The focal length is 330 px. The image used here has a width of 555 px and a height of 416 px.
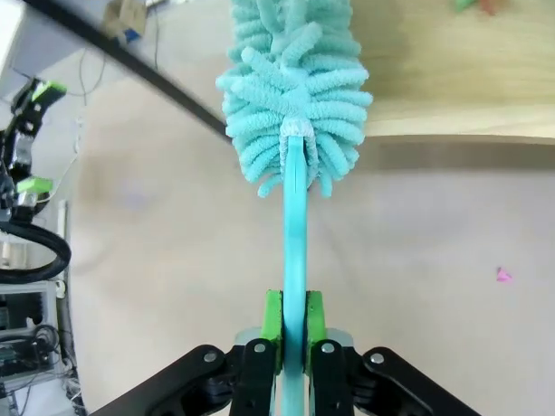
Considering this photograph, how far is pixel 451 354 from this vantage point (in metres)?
0.285

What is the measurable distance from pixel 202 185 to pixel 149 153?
118mm

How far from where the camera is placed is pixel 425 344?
0.298 m

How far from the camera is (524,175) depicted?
0.270 metres

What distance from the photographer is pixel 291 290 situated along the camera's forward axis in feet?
0.405

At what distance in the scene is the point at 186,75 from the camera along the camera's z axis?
17.97 inches

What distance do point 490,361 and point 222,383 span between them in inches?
12.37

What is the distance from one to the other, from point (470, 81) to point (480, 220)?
17.9 centimetres

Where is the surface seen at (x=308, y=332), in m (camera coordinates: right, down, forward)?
(0.011, 0.044, 0.112)

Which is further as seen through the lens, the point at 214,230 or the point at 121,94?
the point at 121,94

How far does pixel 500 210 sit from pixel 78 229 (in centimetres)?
64.8

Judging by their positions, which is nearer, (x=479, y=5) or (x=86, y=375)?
(x=479, y=5)

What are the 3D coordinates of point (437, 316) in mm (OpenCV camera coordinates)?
(164, 109, 297)

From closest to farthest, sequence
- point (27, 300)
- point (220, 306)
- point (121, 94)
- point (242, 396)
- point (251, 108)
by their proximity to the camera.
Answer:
point (242, 396) → point (251, 108) → point (220, 306) → point (121, 94) → point (27, 300)

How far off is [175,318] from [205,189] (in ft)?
0.609

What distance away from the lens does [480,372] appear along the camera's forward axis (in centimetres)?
26.9

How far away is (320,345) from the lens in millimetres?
100

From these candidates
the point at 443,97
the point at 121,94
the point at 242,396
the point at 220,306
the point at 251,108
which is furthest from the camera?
the point at 121,94

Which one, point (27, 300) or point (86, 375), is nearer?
point (86, 375)

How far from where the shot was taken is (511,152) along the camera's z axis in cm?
27.8

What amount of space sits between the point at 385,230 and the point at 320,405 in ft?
0.901

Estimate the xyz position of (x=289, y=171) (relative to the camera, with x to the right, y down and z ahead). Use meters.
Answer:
(0.005, -0.014, 0.130)

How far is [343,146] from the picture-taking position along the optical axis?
0.143 meters
